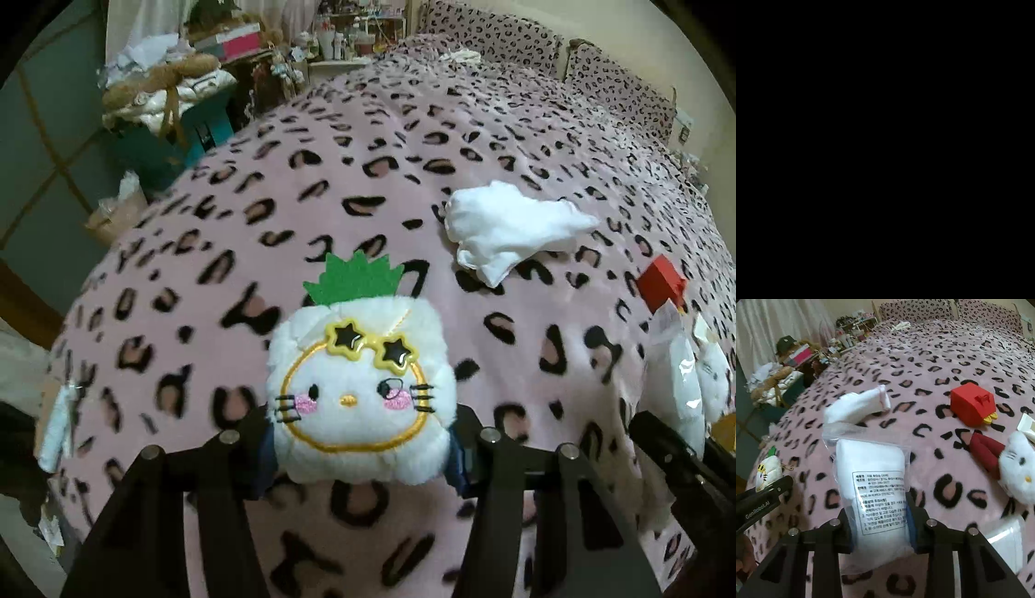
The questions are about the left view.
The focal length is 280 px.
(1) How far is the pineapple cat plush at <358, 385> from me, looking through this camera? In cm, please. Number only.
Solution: 8.0
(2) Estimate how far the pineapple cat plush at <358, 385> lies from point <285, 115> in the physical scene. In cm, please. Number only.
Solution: 45.1
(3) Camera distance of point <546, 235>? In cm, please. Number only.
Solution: 16.7
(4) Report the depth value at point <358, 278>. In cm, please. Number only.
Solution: 10.7
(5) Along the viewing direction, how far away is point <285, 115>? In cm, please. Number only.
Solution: 36.5
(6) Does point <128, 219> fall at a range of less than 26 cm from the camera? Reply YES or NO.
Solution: NO.
